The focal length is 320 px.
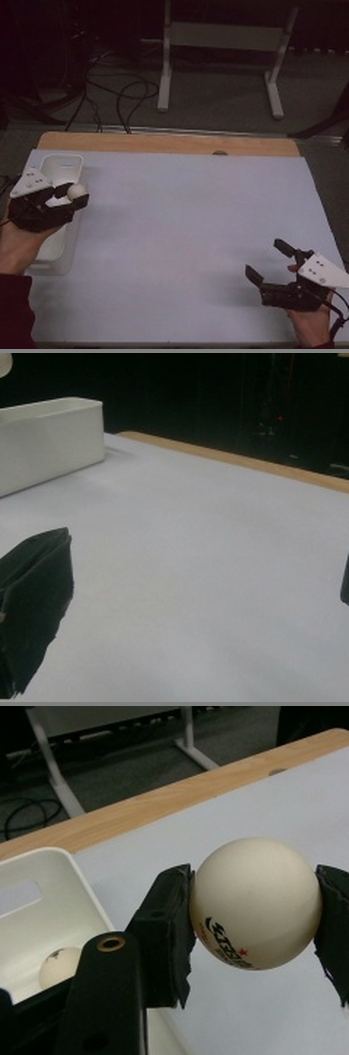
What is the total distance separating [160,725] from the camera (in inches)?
86.63

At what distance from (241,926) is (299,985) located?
0.643ft

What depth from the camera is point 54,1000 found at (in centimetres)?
7.2

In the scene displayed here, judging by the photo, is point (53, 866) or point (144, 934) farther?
point (53, 866)

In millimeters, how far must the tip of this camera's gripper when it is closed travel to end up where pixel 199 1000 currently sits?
162

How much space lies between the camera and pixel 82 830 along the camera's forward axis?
446 mm

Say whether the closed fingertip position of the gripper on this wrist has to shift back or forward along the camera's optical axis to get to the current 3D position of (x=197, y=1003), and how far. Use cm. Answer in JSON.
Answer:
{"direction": "forward", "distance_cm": 13.6}

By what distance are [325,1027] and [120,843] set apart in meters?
0.287

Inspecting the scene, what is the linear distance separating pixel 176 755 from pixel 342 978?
1.972 m

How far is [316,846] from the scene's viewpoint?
1.171ft

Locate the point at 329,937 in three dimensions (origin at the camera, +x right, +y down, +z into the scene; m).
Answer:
(0.044, 0.016, 0.084)

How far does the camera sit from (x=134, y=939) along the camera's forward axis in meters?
0.075

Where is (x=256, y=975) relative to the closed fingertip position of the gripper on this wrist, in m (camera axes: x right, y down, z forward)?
(0.041, 0.072, 0.145)

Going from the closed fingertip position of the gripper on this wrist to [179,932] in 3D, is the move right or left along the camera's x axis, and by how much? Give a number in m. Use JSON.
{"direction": "left", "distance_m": 0.026}

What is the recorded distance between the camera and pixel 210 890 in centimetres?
8.8

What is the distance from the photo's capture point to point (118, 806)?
47.7cm

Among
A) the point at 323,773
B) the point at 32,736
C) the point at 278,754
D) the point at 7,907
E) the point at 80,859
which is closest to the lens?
the point at 7,907

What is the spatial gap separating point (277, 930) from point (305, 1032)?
18.3cm

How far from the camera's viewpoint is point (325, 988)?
0.790ft

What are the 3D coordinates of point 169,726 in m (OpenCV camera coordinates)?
(-0.028, -1.048, 2.184)

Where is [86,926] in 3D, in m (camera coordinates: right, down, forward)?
(-0.076, 0.040, 0.294)

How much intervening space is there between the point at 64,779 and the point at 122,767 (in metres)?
0.312

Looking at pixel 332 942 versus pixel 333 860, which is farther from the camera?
pixel 333 860

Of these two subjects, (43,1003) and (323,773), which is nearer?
(43,1003)

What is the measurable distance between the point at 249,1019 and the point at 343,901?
0.187m

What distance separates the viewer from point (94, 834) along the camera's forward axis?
438 millimetres

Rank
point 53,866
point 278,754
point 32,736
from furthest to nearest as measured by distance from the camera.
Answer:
1. point 32,736
2. point 278,754
3. point 53,866
